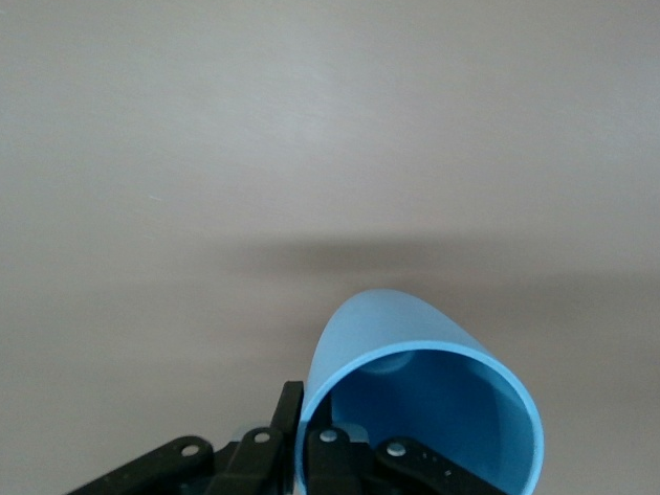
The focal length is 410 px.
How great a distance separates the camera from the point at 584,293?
0.36 meters

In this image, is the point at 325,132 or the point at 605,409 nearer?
the point at 325,132

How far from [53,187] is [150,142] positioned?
0.09m

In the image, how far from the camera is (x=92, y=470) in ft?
1.24

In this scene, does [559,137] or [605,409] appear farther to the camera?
[605,409]

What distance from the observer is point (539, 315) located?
0.36 meters

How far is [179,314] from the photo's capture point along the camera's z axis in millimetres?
352

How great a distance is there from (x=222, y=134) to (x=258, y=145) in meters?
0.03

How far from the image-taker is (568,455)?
1.273 ft

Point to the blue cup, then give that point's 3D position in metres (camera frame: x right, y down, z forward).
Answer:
[427, 400], at (0.051, 0.080, 0.210)

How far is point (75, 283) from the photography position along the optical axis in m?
0.34

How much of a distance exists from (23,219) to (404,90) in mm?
329

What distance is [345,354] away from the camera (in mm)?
136

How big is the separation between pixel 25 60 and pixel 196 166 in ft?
0.49

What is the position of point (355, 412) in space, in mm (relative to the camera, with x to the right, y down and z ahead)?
(13, 83, 203)

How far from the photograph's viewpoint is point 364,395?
22.0cm

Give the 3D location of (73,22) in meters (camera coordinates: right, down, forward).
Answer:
(-0.194, -0.170, 0.307)

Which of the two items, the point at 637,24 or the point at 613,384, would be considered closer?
the point at 637,24
